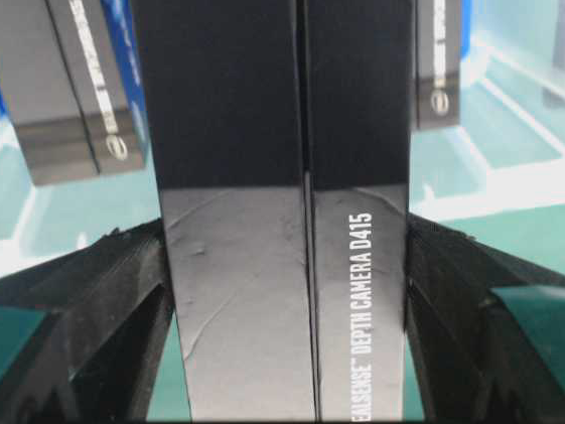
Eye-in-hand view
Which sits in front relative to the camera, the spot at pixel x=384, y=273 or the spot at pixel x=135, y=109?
In this photo, of the spot at pixel x=384, y=273 and the spot at pixel x=135, y=109, the one closer to the camera is the spot at pixel x=384, y=273.

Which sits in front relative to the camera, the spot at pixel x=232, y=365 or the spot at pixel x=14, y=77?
In this photo, of the spot at pixel x=232, y=365 and the spot at pixel x=14, y=77, the one closer to the camera is the spot at pixel x=232, y=365.

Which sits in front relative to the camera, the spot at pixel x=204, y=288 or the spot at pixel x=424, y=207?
In this photo, of the spot at pixel x=204, y=288 and the spot at pixel x=424, y=207, the one closer to the camera is the spot at pixel x=204, y=288.

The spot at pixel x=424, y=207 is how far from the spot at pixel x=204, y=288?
The estimated distance from the spot at pixel x=424, y=207 to the spot at pixel x=204, y=288 is 15.8 cm.

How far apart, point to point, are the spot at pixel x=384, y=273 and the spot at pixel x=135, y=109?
The 3D distance between the spot at pixel x=384, y=273 and the spot at pixel x=135, y=109 comes to 19.3 cm.

